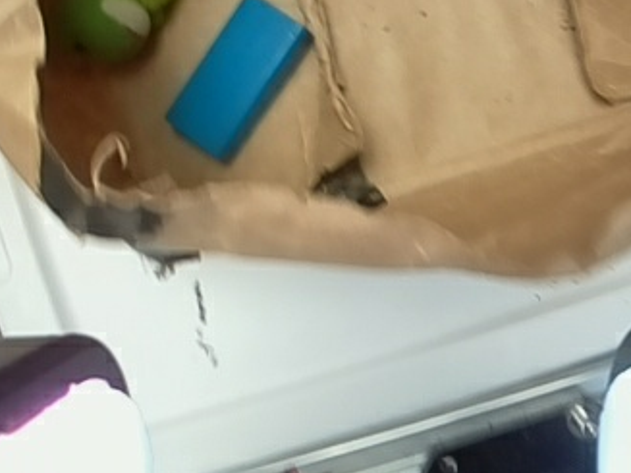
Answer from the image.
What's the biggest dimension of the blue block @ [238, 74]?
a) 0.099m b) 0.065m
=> b) 0.065m
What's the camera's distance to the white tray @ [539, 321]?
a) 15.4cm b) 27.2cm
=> b) 27.2cm
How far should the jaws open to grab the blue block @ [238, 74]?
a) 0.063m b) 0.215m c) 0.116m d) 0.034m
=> d) 0.034m
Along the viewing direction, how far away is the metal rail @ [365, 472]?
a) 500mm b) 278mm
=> b) 278mm
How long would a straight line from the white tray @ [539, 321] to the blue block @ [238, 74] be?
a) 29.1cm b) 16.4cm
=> b) 16.4cm
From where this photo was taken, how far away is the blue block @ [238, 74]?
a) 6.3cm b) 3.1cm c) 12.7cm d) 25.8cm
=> d) 25.8cm
